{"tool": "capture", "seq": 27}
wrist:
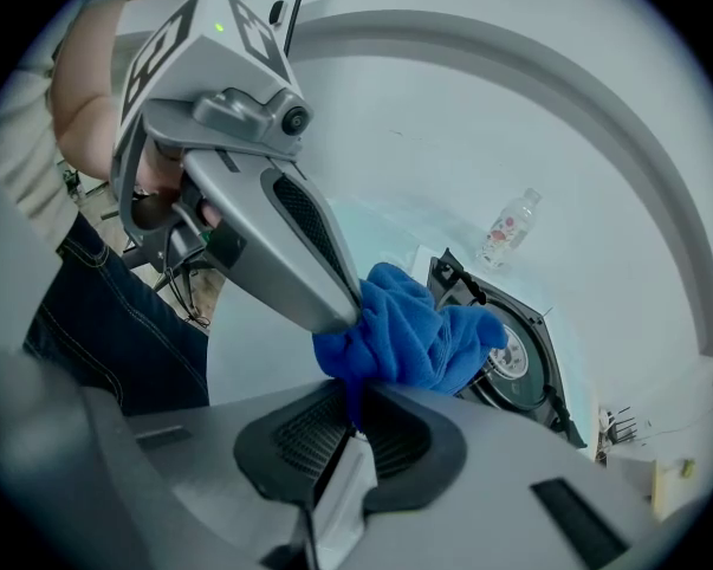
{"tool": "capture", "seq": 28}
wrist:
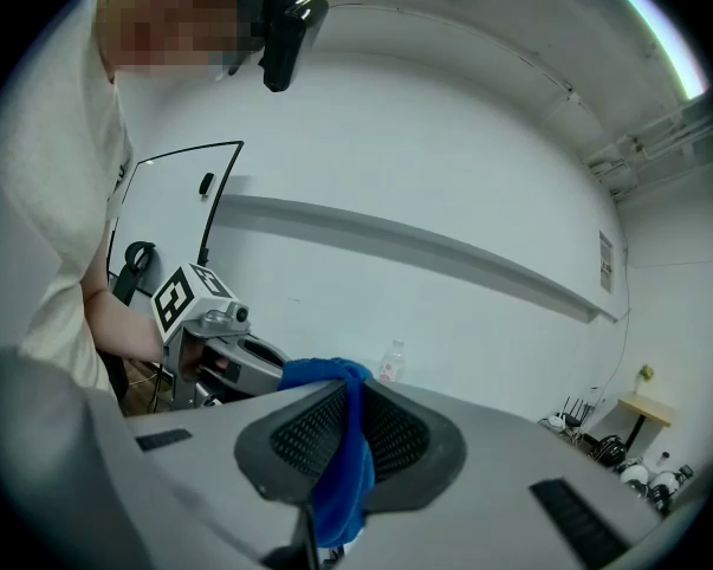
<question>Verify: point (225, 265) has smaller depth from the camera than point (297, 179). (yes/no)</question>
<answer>No.</answer>
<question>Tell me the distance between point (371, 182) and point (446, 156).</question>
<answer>47.8 cm.</answer>
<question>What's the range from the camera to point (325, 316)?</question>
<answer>94.4 cm.</answer>
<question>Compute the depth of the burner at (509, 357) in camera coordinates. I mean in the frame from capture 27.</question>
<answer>14.9 cm.</answer>
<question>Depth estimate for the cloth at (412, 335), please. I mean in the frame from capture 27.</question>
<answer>10.3 cm.</answer>
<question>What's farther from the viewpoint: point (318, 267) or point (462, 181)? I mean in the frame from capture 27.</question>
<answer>Point (462, 181).</answer>
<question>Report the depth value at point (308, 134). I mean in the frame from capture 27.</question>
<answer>79.2 cm.</answer>
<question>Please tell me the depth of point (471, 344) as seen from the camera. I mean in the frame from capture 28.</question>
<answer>95.3 cm.</answer>
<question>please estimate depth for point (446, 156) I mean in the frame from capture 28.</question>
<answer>81.2 cm.</answer>
